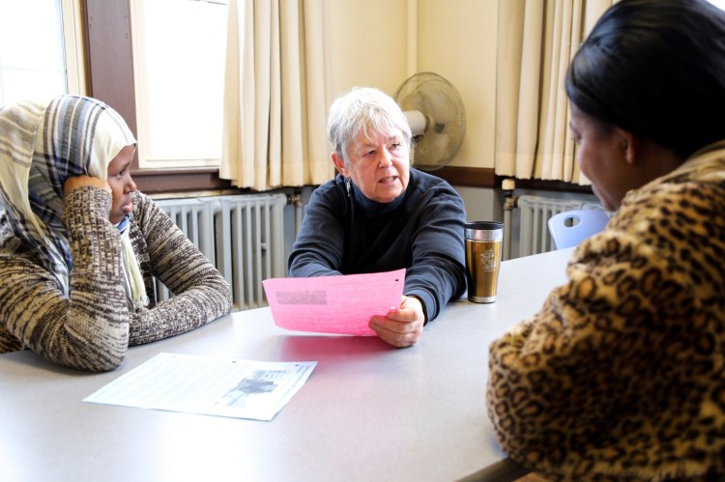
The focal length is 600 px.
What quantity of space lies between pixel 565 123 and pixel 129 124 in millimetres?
2126

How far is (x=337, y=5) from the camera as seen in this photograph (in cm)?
349

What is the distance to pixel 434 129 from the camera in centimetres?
346

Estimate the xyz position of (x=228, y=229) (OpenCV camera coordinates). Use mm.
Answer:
(-700, -61, 3143)

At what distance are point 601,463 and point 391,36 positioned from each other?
136 inches

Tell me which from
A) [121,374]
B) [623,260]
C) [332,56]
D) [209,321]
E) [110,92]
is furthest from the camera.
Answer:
[332,56]

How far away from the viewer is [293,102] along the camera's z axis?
3.18m

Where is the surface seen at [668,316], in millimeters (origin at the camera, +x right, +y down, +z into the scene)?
(333, 82, 654)

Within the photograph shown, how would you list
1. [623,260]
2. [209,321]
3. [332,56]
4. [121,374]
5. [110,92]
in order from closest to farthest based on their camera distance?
1. [623,260]
2. [121,374]
3. [209,321]
4. [110,92]
5. [332,56]

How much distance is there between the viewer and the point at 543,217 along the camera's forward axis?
3.27 meters

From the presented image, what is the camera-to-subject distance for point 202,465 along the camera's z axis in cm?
78

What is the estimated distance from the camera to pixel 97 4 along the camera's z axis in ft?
8.65

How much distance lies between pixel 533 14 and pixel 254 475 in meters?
2.95

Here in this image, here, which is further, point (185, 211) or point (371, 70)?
point (371, 70)

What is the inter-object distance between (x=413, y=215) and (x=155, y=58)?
1.90m

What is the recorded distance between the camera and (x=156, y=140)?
3027 millimetres

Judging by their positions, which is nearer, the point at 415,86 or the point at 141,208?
the point at 141,208

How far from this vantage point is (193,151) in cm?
317

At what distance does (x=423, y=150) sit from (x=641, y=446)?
9.55 ft

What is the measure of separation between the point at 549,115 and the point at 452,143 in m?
0.56

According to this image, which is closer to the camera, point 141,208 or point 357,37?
point 141,208

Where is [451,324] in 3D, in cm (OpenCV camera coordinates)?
(20, 19, 135)

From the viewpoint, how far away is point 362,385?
1.03 metres
